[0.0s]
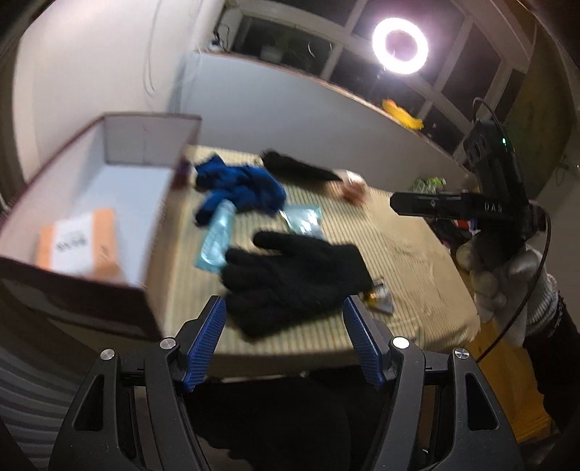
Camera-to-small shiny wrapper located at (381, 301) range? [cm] 27.7
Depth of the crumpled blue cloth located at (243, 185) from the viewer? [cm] 30.8
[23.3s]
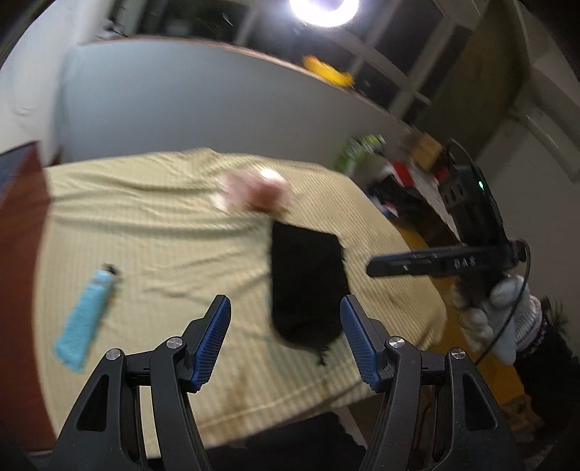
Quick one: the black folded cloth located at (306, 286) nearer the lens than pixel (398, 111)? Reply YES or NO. YES
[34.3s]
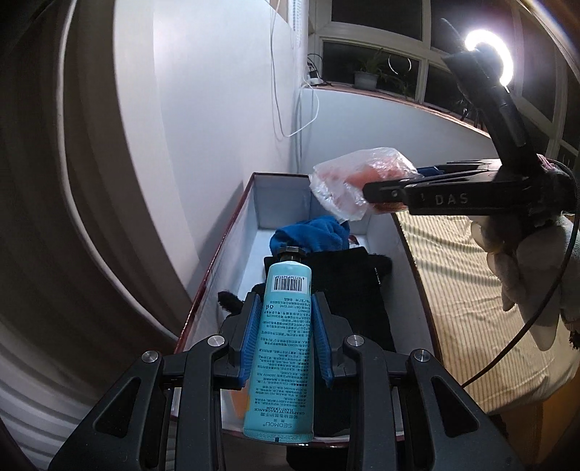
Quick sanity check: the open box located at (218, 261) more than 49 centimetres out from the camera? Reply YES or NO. NO
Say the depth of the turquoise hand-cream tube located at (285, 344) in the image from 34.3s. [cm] 9.5
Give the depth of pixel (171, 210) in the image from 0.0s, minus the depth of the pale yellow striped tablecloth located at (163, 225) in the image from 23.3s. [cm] -6.9
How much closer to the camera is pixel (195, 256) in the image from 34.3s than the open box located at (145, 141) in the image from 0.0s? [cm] 11.9
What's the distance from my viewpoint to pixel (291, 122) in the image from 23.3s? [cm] 72.7
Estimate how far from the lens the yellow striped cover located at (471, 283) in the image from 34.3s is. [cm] 28.2
